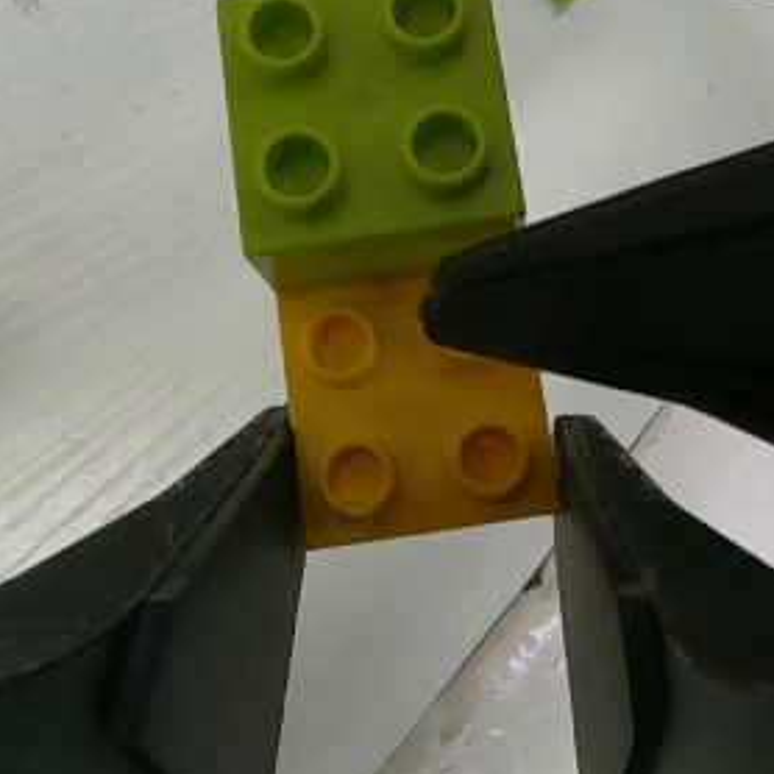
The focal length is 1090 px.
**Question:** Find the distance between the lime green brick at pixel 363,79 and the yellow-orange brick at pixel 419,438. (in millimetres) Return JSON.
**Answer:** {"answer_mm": 43}

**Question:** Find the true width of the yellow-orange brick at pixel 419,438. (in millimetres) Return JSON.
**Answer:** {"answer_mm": 31}

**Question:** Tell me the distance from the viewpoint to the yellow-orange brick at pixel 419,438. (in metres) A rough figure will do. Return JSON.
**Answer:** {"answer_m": 0.13}

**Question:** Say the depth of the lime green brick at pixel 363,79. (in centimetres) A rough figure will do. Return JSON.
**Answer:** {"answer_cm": 12}

